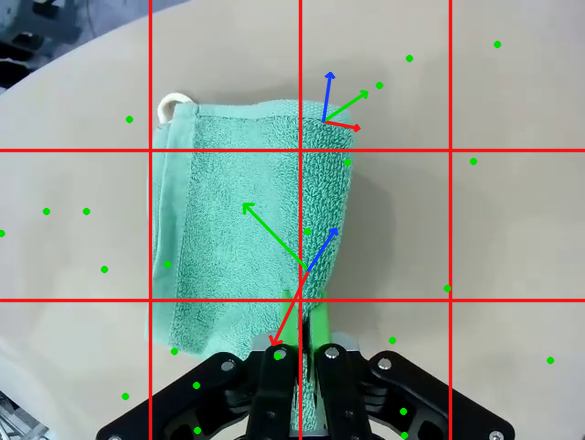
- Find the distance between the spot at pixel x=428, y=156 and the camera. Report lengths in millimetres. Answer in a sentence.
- The spot at pixel x=428, y=156 sits 194 millimetres from the camera.
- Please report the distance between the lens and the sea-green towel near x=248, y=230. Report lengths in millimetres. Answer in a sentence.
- From where the picture was taken, the sea-green towel near x=248, y=230 is about 158 millimetres away.
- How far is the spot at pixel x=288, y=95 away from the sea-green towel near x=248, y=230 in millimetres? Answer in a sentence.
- The direct distance between the spot at pixel x=288, y=95 and the sea-green towel near x=248, y=230 works out to 104 millimetres.
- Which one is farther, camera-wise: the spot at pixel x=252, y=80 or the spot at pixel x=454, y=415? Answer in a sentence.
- Comparing the spot at pixel x=252, y=80 with the spot at pixel x=454, y=415, the object at greater depth is the spot at pixel x=252, y=80.
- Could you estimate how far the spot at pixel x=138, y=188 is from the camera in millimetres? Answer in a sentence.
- Seen from the camera, the spot at pixel x=138, y=188 lies at a depth of 255 millimetres.
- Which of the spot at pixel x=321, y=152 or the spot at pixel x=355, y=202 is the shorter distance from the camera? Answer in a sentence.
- Checking the spot at pixel x=321, y=152 against the spot at pixel x=355, y=202, the one with less depth is the spot at pixel x=321, y=152.
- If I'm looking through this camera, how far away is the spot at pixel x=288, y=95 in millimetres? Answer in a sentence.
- The spot at pixel x=288, y=95 sits 209 millimetres from the camera.
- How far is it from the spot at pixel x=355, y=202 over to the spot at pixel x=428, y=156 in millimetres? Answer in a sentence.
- The spot at pixel x=428, y=156 lies at a distance from the spot at pixel x=355, y=202 of about 56 millimetres.
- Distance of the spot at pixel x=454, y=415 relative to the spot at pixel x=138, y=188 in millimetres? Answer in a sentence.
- The direct distance between the spot at pixel x=138, y=188 and the spot at pixel x=454, y=415 works out to 264 millimetres.
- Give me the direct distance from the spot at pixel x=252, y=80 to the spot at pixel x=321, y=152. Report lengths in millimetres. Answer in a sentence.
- In the real scene, the spot at pixel x=252, y=80 and the spot at pixel x=321, y=152 are separated by 115 millimetres, point to point.
